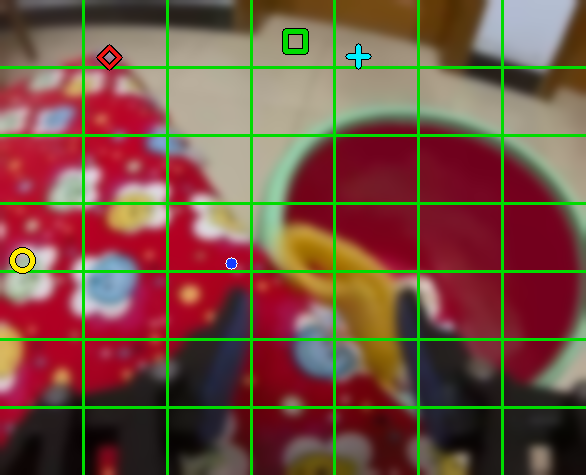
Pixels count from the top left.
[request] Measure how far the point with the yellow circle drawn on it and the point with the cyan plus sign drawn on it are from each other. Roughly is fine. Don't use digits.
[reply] one hundred forty-six centimetres
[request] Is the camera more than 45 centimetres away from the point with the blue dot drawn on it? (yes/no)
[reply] no
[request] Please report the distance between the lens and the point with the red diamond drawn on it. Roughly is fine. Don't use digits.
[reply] thirty centimetres
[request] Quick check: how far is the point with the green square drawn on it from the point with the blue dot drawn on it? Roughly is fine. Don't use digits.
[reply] one hundred forty-eight centimetres
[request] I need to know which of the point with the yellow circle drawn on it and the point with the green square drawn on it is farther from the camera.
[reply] the point with the green square drawn on it
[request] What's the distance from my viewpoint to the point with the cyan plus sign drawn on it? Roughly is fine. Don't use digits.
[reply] one hundred thirty-eight centimetres
